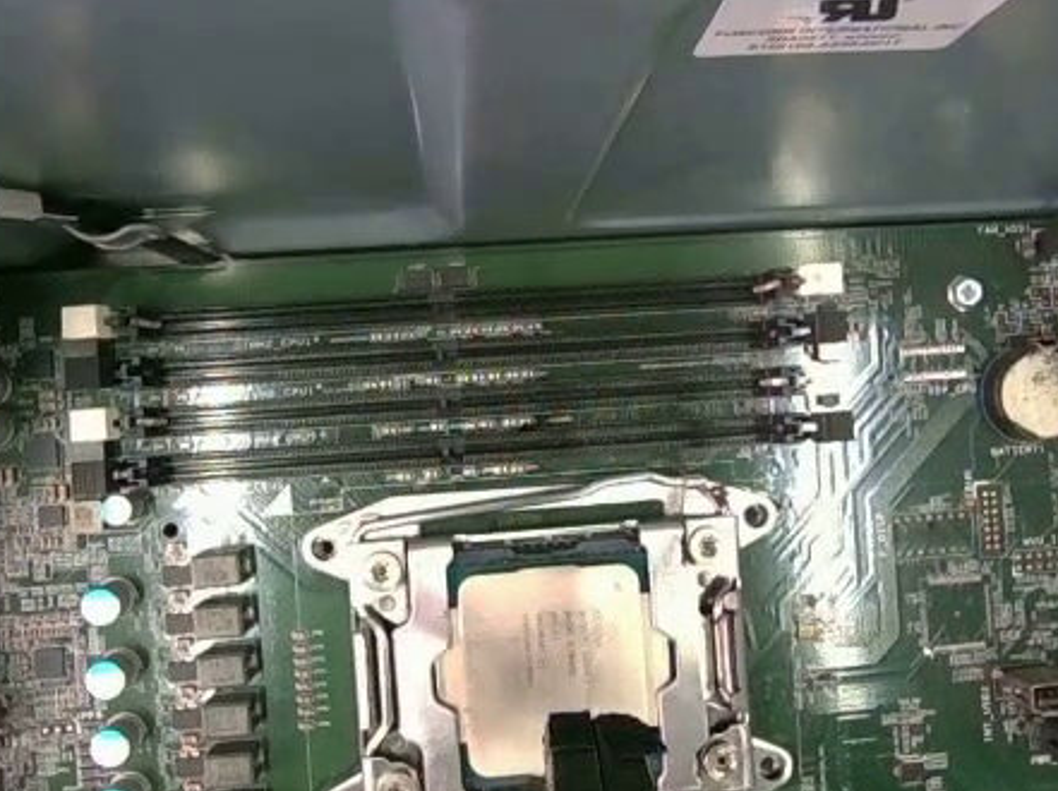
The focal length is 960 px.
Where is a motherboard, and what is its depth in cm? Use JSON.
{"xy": [149, 526], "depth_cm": 20.1}
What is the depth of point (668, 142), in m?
0.14
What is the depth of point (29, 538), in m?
0.20
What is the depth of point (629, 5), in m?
0.09
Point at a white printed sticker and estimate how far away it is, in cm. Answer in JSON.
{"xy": [869, 20], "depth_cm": 10.0}
